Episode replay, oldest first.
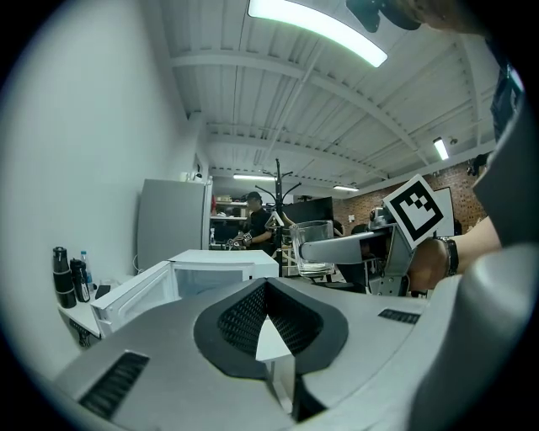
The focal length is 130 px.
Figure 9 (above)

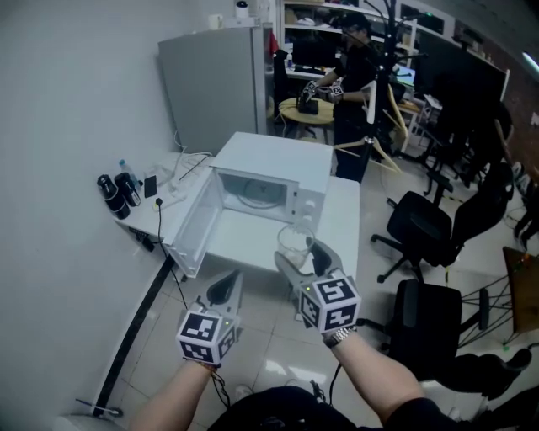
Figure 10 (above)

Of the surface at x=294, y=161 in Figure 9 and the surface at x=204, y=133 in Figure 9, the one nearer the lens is the surface at x=204, y=133 in Figure 9.
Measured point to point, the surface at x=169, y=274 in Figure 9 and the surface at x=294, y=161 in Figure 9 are 3.24 m apart.
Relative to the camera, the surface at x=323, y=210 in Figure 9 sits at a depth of 2.17 m.
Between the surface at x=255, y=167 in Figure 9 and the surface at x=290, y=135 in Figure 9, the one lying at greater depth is the surface at x=255, y=167 in Figure 9.
